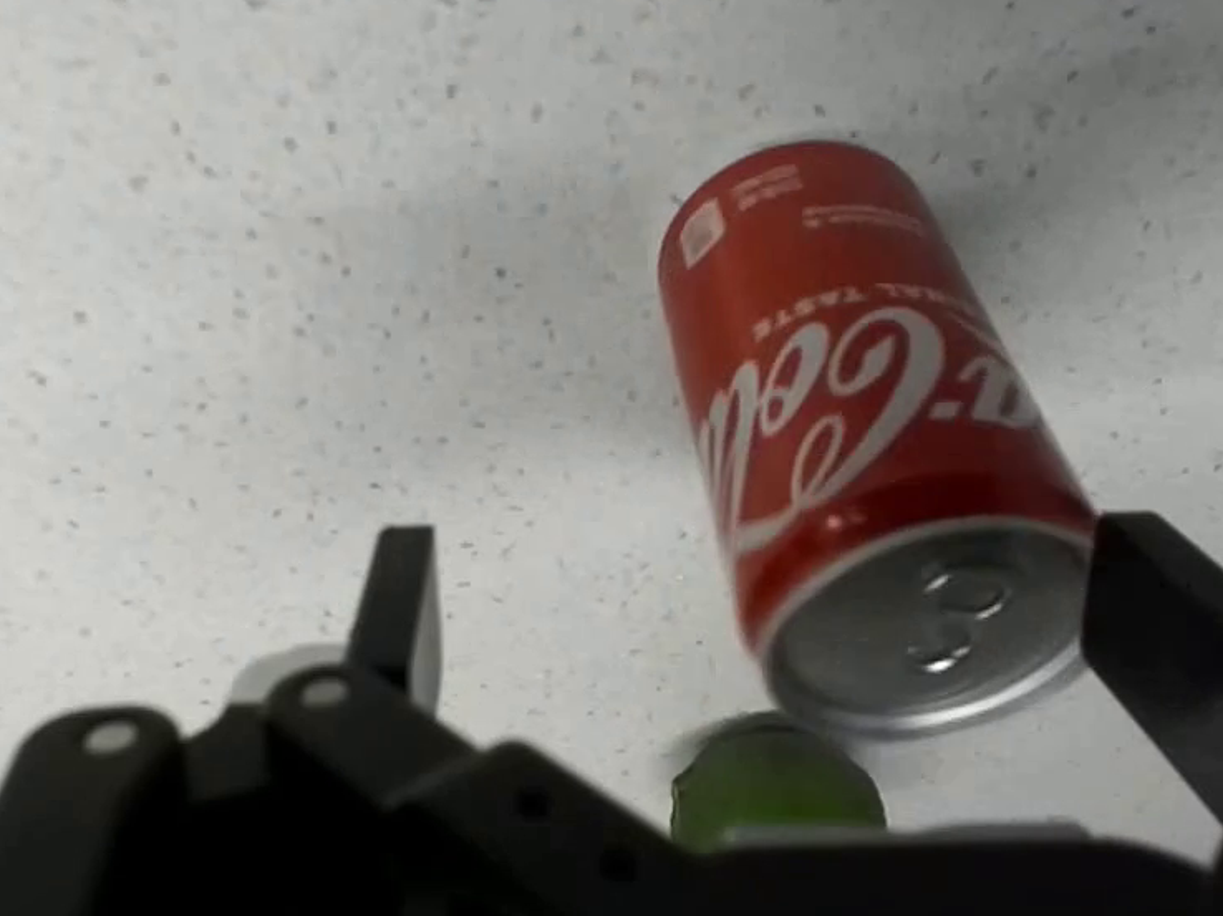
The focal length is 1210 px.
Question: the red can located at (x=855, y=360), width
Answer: 2.0 in

